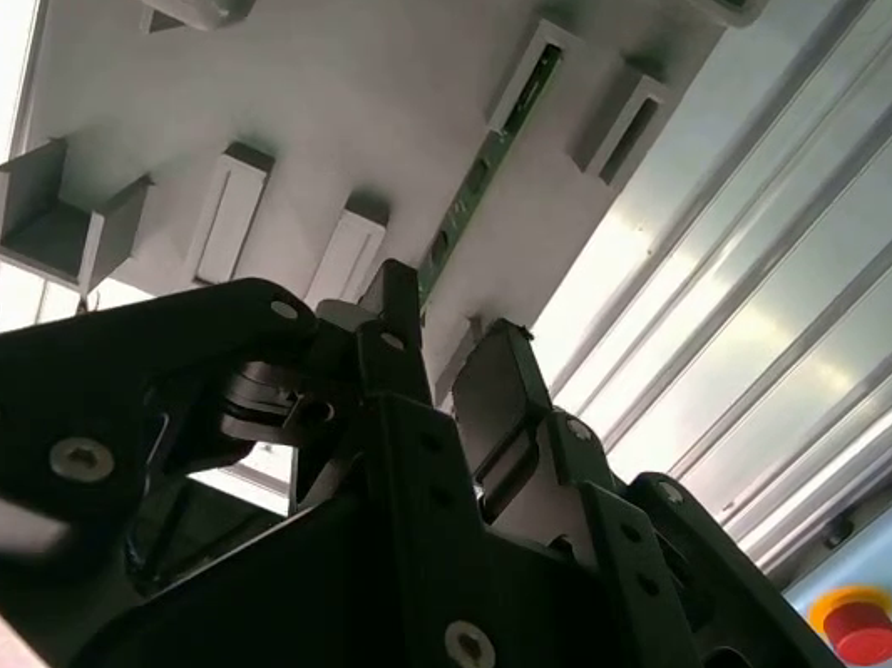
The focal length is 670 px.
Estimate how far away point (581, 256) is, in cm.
26.4
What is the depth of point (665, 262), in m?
0.264
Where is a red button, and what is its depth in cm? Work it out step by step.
Location: (864, 637)
Opposite edges: (848, 604), (878, 663)
Size in pixels = sqrt((878 - 848)^2 + (663 - 604)^2) = 66 px
Real size: about 2.8 cm
Distance from the camera = focal length * real size / size in pixels = 670 * 2.8 / 66 = 28.4 cm
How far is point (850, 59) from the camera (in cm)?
22.3
